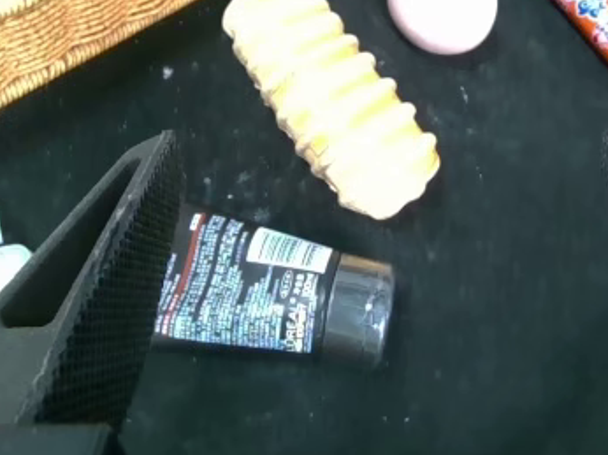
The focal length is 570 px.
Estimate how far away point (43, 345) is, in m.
0.07
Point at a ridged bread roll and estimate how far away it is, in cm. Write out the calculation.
Position in the image: (347, 120)
Edge pixels: (284, 128), (375, 60)
Size in pixels = sqrt((375 - 284)^2 + (128 - 60)^2) = 114 px
Real size: about 6.1 cm
Depth = focal length * real size / size in pixels = 570 * 6.1 / 114 = 30.5 cm
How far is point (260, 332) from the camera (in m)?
0.24
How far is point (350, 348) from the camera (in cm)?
24.1
